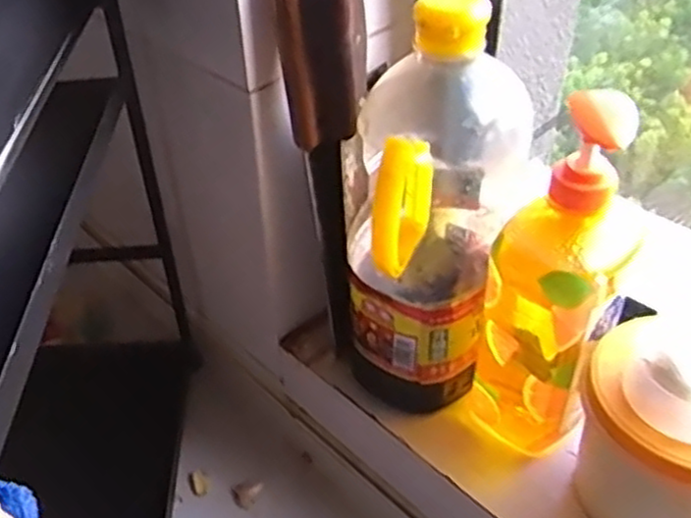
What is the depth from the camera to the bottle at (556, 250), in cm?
45.6
